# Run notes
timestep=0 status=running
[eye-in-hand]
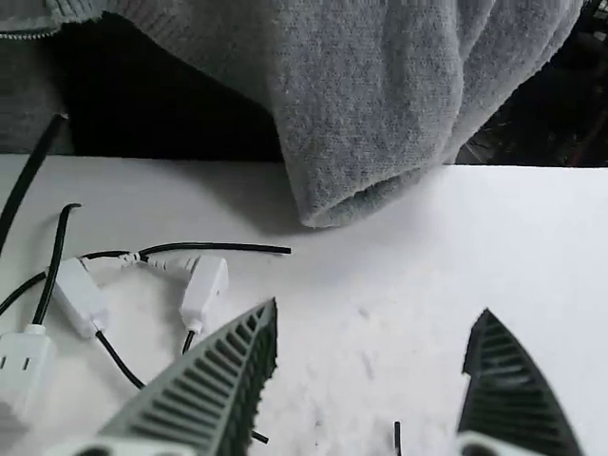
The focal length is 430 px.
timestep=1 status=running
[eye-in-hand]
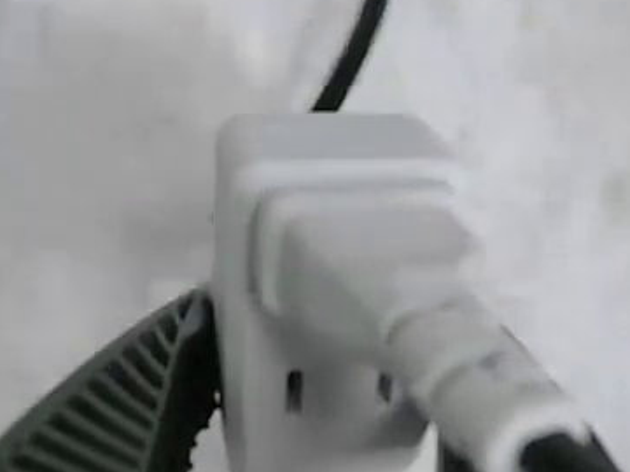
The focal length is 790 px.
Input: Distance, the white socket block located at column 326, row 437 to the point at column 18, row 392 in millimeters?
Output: 99 mm
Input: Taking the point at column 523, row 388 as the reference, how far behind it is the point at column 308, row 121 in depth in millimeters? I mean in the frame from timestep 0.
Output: 235 mm
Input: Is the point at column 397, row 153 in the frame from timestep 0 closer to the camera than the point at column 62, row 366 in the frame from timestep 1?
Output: no
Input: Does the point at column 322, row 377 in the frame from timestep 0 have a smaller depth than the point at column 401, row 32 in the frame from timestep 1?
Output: no
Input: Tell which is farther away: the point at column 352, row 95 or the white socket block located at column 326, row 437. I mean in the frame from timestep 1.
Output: the point at column 352, row 95
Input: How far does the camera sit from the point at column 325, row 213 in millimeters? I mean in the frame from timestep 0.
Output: 368 mm
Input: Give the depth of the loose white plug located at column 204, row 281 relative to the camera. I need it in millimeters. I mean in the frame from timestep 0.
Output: 314 mm
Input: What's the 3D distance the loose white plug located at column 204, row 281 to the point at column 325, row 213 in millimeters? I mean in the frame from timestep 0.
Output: 118 mm
